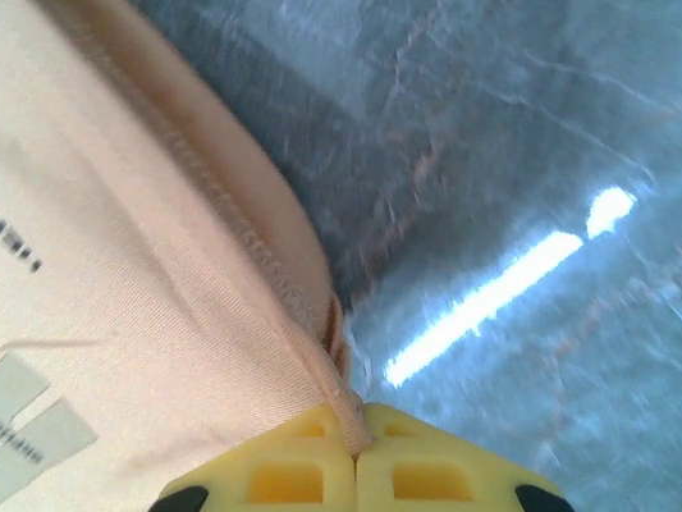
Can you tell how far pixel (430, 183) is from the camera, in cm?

Roughly 9.9cm from the viewpoint.

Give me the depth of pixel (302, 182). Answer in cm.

It's roughly 10.6cm from the lens.

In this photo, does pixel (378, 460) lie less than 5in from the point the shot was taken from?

Yep

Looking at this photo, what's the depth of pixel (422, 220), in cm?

About 10.4cm from the camera.

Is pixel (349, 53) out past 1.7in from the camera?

Yep

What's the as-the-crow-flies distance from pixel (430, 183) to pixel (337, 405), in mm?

46mm

